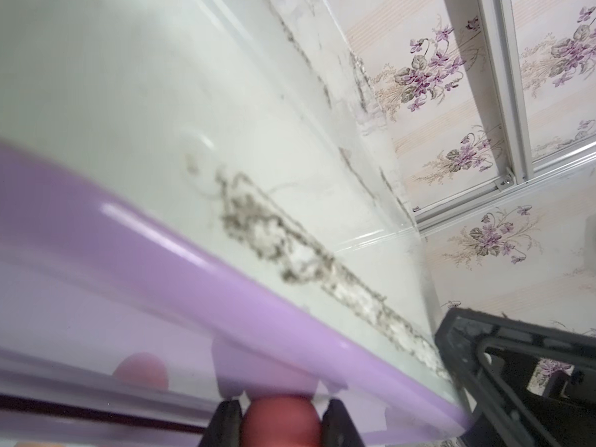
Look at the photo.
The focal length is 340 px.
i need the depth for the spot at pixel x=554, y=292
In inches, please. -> 24.2
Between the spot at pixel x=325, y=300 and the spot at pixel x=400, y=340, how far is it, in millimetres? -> 39
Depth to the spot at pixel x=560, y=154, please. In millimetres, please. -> 663
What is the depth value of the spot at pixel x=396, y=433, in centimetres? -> 12.0
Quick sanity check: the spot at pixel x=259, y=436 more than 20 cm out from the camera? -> No
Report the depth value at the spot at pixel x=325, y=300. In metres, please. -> 0.063
